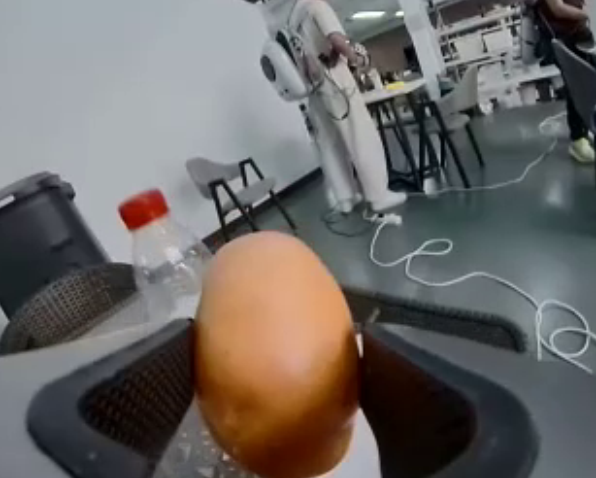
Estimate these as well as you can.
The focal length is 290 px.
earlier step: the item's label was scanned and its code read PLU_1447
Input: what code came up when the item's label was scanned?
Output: it was PLU_1447
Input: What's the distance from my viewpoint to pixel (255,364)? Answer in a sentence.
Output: It's about 0.08 meters away.
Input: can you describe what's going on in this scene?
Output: a gripper with two dark jaws is holding a smooth, egg-shaped object up close to the camera. behind it there's a clear plastic bottle, and further back a room with chairs, a high table and white cables on the floor. a white humanoid-looking figure or person in white stands near the wall, and someone else is partly visible at the right edge.
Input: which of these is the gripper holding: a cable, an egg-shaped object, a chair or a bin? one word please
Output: egg-shaped
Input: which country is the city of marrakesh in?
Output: marrakesh is in morocco.
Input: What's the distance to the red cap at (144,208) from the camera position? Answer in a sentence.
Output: I'd estimate 0.18 meters.
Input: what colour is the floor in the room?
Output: the floor is a dull grey-green.
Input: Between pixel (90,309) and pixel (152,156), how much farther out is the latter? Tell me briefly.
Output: Estimated 1.05 meters.
